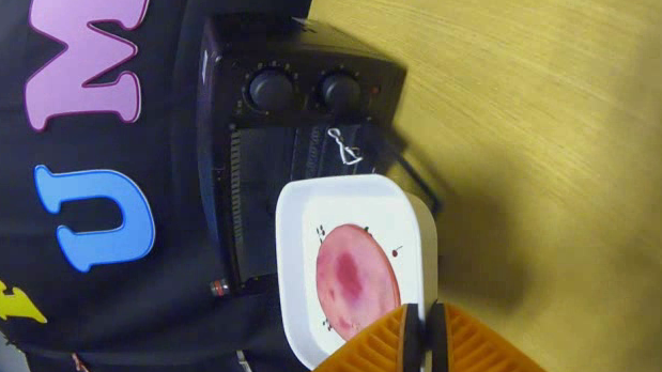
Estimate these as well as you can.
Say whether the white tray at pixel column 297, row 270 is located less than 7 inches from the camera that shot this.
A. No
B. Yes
A. No
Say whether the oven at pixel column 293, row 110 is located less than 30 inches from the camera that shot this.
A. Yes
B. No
A. Yes
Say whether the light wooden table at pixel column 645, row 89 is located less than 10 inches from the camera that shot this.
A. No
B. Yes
B. Yes
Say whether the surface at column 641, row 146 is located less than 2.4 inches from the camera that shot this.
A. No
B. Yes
A. No
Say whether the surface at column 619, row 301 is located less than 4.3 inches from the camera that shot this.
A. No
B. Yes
A. No
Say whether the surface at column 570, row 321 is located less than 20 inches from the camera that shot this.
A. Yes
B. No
A. Yes
